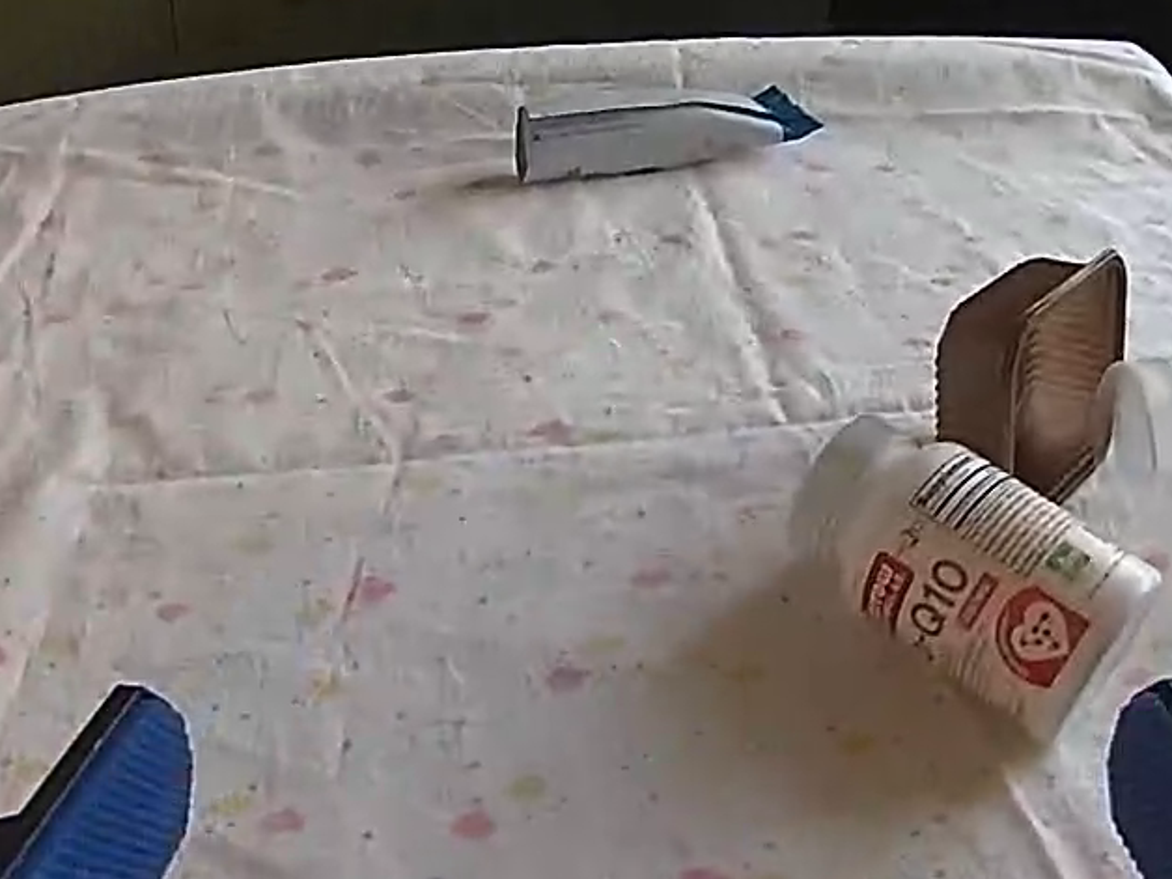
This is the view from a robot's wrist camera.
> Suppose a robot must pull the bottle at 941,553, not push it, so it lines up with the image centre. Which side of the bottle at 941,553 should the gripper hold, left or right?
left
> Taking x to grow rightward, would the offset dx = x_object - x_centre for the bottle at 941,553 be negative or positive?
positive
